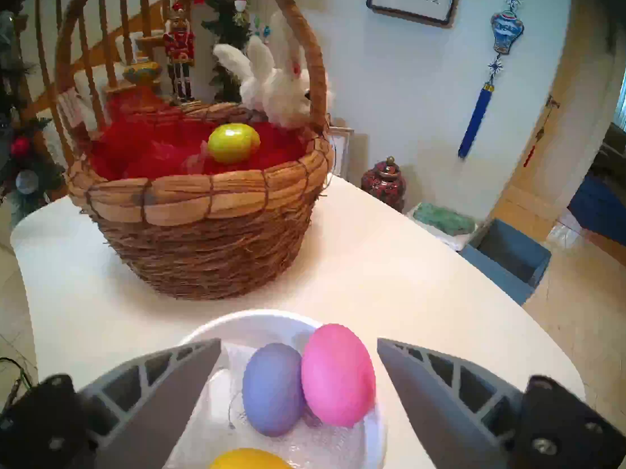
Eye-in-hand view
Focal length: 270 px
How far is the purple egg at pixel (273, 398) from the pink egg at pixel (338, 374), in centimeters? A string stretched from the purple egg at pixel (273, 398) to the pink egg at pixel (338, 374) would measure 4.2 centimeters.
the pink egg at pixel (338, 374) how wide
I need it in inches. For the pink egg at pixel (338, 374), the width is 1.5 inches.
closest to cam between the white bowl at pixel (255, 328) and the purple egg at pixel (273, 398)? Of the two, the white bowl at pixel (255, 328) and the purple egg at pixel (273, 398), the one nearest the camera is the purple egg.
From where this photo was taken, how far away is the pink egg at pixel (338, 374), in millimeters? Looking through the camera, the pink egg at pixel (338, 374) is about 137 millimeters away.
